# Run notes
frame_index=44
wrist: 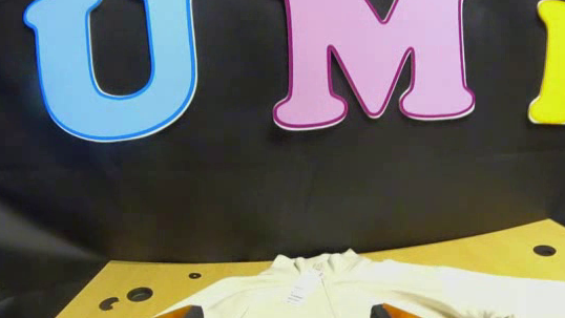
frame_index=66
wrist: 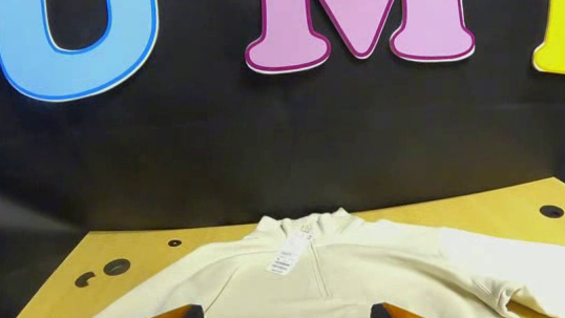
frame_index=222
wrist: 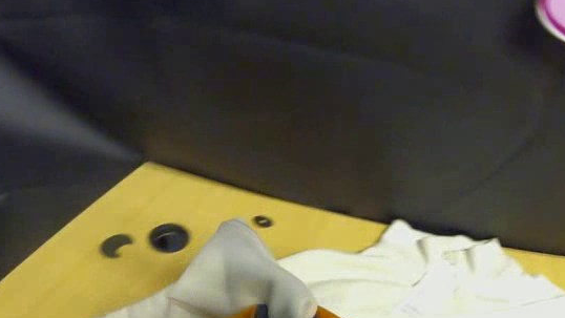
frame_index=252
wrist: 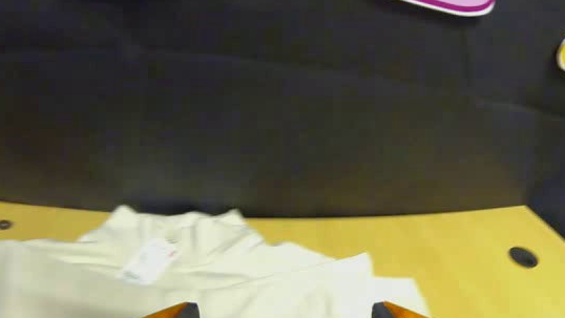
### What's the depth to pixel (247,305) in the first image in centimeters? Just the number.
53.8

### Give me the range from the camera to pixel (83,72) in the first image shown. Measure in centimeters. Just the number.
48.1

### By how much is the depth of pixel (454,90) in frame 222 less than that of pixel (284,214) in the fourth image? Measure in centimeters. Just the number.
16.5

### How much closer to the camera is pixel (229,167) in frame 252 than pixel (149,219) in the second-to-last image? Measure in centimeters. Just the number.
7.3

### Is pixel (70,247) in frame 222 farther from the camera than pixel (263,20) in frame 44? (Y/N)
N

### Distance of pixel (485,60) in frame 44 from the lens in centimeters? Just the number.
50.3

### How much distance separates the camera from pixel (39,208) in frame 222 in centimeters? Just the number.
51.5

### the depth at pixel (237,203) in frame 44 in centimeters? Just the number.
61.2

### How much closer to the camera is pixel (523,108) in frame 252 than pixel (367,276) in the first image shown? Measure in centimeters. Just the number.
26.1

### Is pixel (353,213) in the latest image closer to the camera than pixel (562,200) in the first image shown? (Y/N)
Y

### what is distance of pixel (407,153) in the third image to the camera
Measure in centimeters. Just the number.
32.9

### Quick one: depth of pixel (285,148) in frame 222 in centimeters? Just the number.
38.5

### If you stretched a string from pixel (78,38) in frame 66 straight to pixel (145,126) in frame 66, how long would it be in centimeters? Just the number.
19.7

